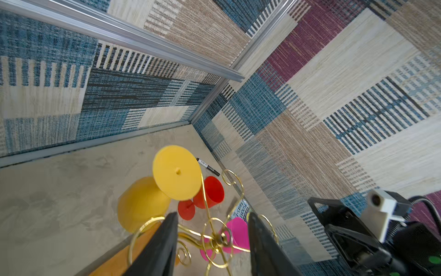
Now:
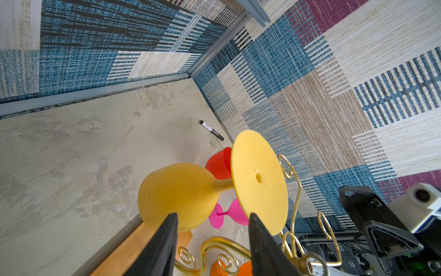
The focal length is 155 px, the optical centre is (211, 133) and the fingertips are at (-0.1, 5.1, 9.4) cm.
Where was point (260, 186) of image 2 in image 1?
[179, 176]
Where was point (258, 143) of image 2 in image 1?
[179, 152]
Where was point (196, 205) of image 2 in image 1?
[148, 200]
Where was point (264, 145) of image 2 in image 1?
[184, 152]
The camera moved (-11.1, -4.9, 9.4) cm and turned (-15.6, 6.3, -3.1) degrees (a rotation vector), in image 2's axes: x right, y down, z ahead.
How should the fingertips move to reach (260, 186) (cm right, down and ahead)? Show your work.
Match in image 1: (179, 176)
Lens distortion: small
Without the rotation = (179, 176) rotated by (15.6, -6.3, 3.1) degrees = (161, 131)
Shift in x = 161 - 260 = -99 px
Pixels from centre = 161 - 211 = -50 px
Depth = (focal length * move right - pixels from centre * move ahead) / shift = (155 * (-11.1) - (-50) * 9.4) / (-99) = (-1720.5 - (-470)) / (-99) = -1250.5 / (-99) = 12.6 cm
Right of the camera: about 4.0 cm
Down from the camera: about 4.0 cm
From the fingertips = (right, down, depth) - fingertips = (4.0, 4.0, 12.6) - (-0.1, 5.1, 9.4) = (4.1, -1.1, 3.2) cm
Between the fingers? no
